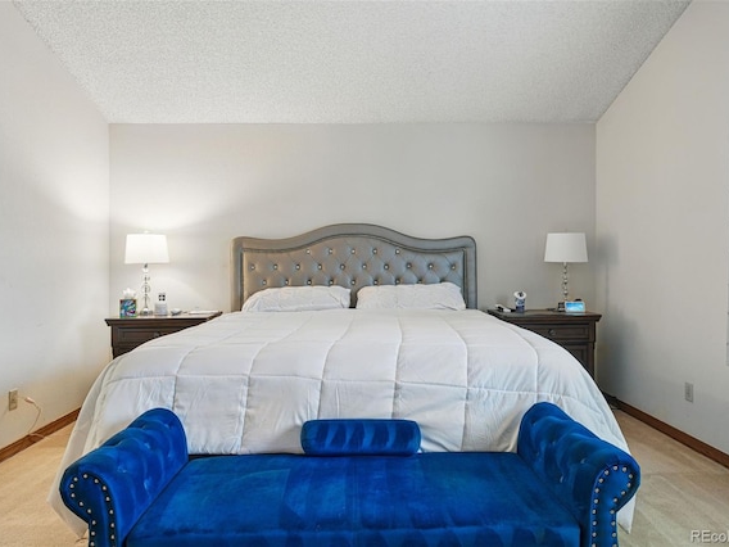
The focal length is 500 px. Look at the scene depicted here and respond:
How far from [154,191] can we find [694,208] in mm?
4032

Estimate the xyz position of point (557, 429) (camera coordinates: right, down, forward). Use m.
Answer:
(0.61, 0.49, 1.58)

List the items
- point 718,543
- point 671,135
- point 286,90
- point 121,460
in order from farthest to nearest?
1. point 286,90
2. point 671,135
3. point 718,543
4. point 121,460

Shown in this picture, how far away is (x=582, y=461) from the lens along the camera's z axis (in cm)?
140

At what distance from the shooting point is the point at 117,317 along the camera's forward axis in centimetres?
393

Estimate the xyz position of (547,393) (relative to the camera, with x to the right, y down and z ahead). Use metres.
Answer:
(0.68, 0.45, 1.87)

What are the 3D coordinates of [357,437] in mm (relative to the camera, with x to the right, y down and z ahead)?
(-25, 575, 1759)

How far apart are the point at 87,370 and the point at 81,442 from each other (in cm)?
230

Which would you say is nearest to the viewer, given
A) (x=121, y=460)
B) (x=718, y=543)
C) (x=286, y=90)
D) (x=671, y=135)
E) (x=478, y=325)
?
(x=121, y=460)

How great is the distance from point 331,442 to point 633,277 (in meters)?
2.99

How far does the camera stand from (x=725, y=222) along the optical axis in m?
2.74

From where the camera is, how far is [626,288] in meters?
3.87

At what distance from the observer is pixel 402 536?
1.34m

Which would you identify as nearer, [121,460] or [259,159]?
[121,460]

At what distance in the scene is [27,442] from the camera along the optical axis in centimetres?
312

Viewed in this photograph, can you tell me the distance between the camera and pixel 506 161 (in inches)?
171

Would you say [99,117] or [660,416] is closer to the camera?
[660,416]

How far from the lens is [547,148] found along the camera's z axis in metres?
4.35

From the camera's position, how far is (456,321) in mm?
2939

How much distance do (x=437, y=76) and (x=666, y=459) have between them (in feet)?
9.65

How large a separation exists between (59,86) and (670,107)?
4189 millimetres

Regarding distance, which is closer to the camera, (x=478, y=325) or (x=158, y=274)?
(x=478, y=325)

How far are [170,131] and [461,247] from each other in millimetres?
2704
